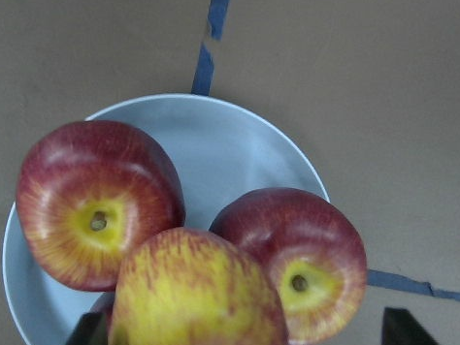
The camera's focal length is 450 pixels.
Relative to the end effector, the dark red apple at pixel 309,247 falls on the right.
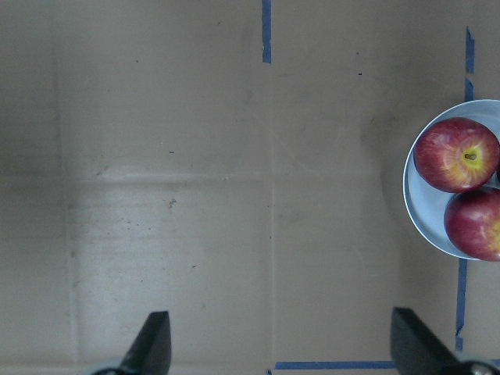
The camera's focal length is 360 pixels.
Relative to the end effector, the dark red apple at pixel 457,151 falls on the right.
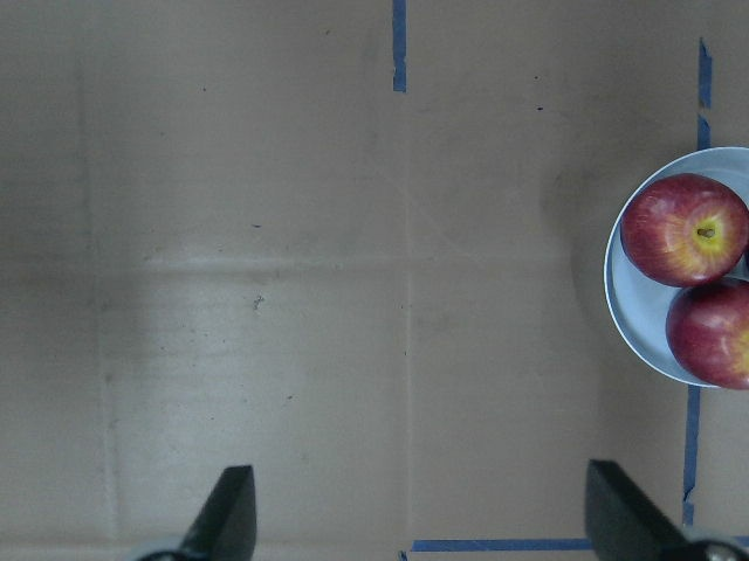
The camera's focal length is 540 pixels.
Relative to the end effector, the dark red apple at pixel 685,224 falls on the right.
